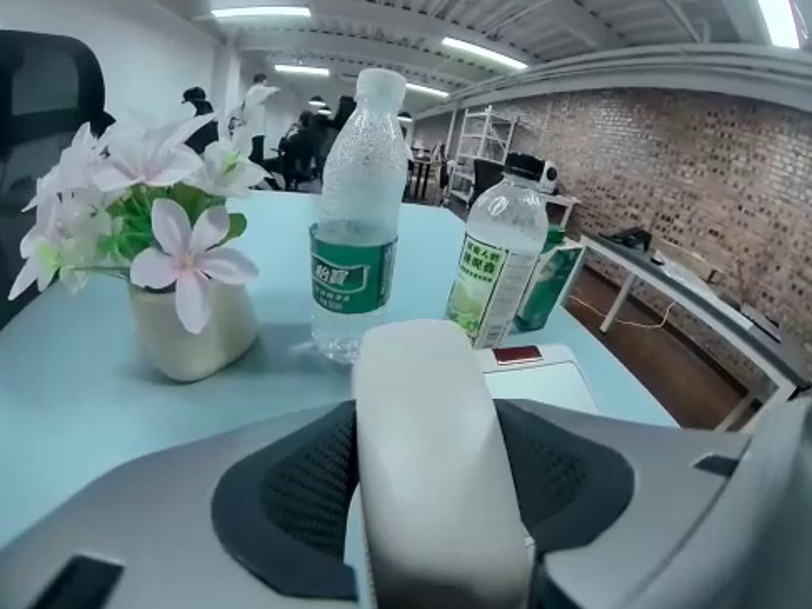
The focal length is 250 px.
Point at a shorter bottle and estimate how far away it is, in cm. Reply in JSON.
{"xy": [497, 269], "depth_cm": 18.6}
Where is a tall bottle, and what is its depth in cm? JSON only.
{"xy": [359, 184], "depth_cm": 15.6}
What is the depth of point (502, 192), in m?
0.18
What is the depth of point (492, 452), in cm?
7.8
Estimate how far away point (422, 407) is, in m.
0.09
